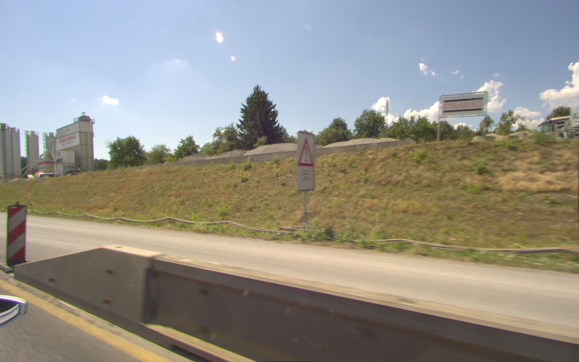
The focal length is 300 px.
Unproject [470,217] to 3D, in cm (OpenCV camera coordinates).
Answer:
(612, 99, 1000)

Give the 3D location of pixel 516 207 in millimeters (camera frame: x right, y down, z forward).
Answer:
(7504, 677, 9814)

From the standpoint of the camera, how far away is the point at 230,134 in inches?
2973

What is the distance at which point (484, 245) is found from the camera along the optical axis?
334 inches

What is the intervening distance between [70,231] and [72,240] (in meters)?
2.69

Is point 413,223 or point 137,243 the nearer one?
point 137,243

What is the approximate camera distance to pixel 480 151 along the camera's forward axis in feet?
43.8

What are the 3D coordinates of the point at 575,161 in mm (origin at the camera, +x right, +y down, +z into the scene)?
(10725, -908, 11119)

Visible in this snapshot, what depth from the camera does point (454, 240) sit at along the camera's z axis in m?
9.03

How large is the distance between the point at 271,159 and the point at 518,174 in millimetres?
12864

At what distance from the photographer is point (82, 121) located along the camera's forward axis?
74834mm

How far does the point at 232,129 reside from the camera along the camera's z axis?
76808 mm

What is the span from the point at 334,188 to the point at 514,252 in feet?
27.2

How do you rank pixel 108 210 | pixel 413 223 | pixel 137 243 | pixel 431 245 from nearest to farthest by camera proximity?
pixel 431 245, pixel 137 243, pixel 413 223, pixel 108 210

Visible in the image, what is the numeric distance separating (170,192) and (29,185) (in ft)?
92.3

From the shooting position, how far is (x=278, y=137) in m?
78.5

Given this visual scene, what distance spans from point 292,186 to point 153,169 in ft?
49.6

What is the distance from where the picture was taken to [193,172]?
22117 mm

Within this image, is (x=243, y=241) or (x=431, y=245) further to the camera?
(x=243, y=241)

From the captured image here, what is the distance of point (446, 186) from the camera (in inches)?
469

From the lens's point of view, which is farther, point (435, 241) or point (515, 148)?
point (515, 148)

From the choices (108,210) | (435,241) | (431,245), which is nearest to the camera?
(431,245)

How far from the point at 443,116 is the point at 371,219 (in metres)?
8.86
